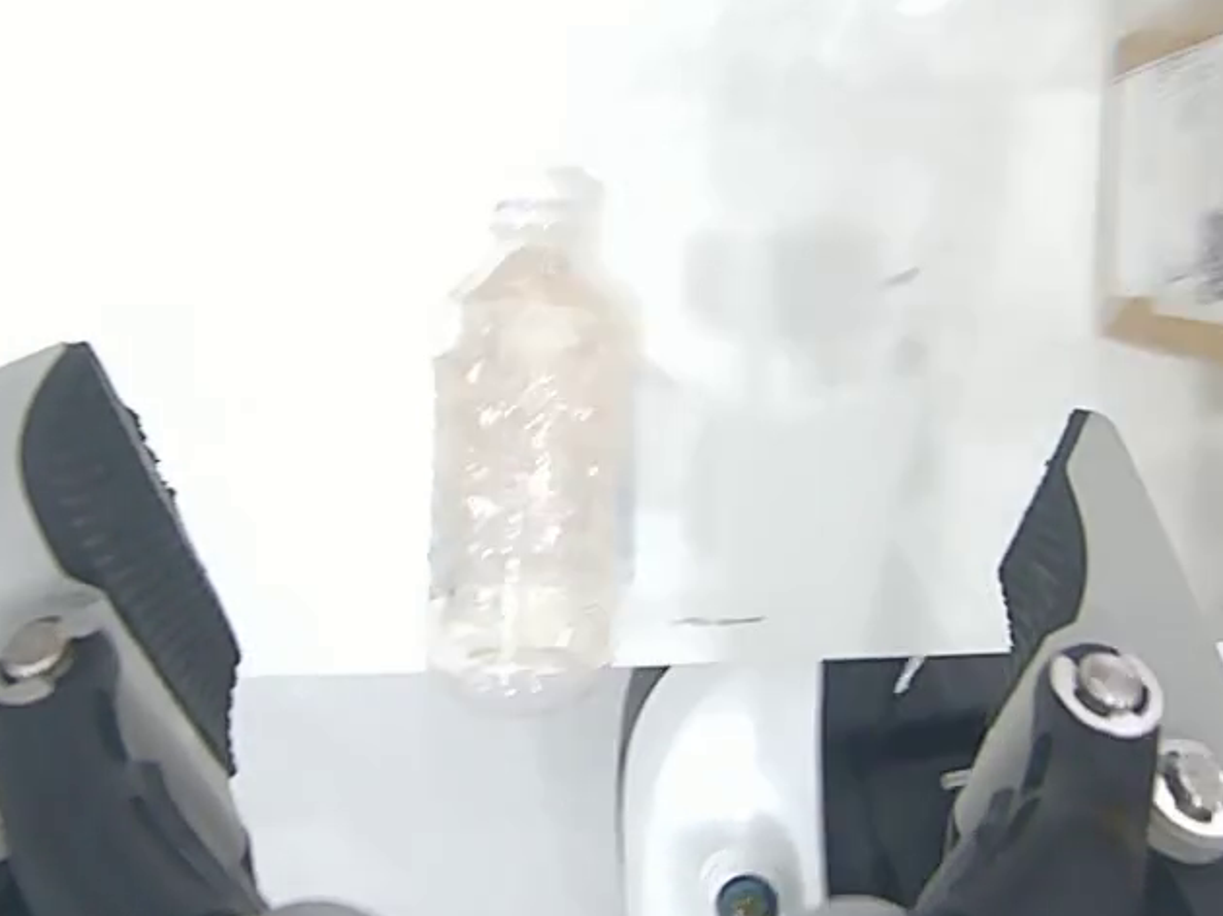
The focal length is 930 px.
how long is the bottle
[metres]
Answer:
Estimated 0.177 metres.
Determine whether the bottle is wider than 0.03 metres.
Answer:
Yes.
